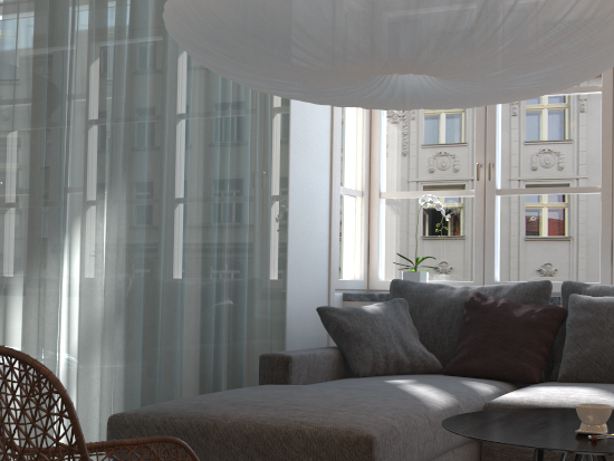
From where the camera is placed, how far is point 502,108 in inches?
2496

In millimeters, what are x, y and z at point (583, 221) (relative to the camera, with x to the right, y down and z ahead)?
(17096, -561, 60016)

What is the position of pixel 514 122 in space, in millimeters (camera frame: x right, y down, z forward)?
(13330, -6972, 62914)

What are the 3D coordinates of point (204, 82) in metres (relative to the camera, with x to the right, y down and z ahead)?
(-0.42, -0.62, 4.18)

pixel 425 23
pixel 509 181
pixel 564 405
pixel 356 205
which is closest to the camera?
pixel 425 23

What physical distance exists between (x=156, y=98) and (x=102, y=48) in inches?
13.6

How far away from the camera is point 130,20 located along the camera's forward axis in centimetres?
374

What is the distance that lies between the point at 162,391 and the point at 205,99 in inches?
47.9

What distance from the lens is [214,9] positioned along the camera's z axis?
8.71 feet

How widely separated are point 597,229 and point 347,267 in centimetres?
2609

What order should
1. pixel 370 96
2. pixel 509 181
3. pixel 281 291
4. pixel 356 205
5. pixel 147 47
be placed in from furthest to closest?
pixel 509 181, pixel 356 205, pixel 281 291, pixel 147 47, pixel 370 96

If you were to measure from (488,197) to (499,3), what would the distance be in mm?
2951

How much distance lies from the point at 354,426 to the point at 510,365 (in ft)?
5.00

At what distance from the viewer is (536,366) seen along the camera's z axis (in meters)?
4.24

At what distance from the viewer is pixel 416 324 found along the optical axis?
471 cm

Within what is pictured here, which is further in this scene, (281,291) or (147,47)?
(281,291)

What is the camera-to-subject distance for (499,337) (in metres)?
4.37

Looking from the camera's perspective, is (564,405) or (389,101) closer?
(389,101)

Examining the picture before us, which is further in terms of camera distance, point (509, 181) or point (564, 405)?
point (509, 181)

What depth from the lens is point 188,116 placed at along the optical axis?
4.07 meters

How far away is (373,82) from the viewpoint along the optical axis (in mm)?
3116

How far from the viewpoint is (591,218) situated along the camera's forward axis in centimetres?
5973

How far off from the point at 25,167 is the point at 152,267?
744mm
